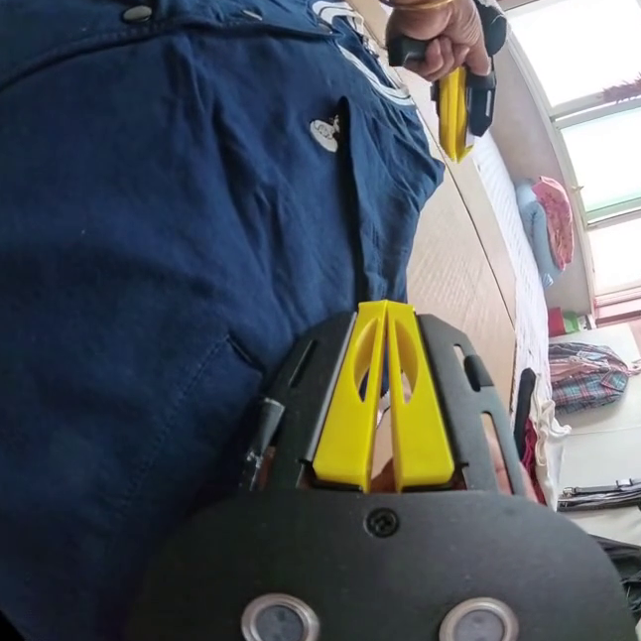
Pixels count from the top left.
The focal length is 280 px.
closest between pixel (395, 133) and pixel (509, 98):
pixel (395, 133)
closest between pixel (230, 178) and pixel (599, 282):
pixel (230, 178)
closest between pixel (609, 414) and pixel (420, 103):
pixel (420, 103)
measured depth of pixel (291, 92):
20.5 centimeters
